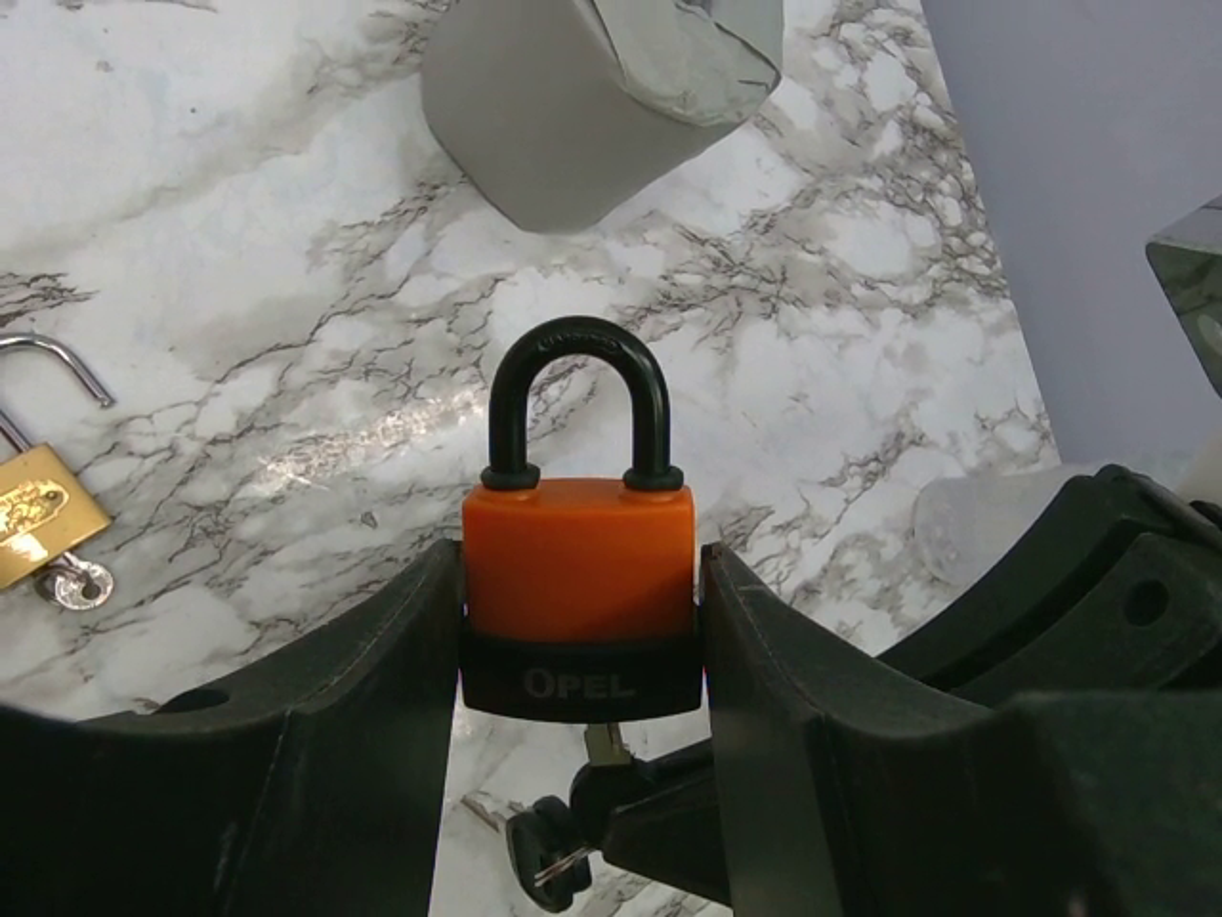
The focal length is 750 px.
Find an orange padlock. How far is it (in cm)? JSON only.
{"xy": [579, 562], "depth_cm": 13.2}
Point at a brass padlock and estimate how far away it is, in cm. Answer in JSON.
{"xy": [48, 514], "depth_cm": 22.2}
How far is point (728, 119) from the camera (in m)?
0.256
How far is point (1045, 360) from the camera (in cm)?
57.9
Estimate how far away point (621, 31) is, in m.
0.231
